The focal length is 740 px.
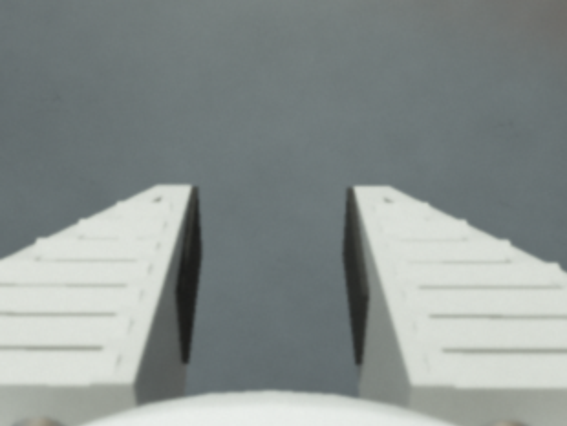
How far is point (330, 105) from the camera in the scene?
0.37m

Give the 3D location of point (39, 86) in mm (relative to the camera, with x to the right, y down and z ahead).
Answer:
(-122, -63, 360)

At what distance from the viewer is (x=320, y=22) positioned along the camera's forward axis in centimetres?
33.9

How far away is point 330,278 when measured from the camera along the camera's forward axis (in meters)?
0.45

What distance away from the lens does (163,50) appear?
34.8cm

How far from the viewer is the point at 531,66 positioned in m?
0.35

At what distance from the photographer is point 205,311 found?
18.28 inches

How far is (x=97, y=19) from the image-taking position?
33.7cm

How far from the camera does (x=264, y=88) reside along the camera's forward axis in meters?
0.36

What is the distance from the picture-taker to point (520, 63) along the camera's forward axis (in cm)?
35.4

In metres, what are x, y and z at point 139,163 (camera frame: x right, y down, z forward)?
(-0.077, -0.027, 0.391)
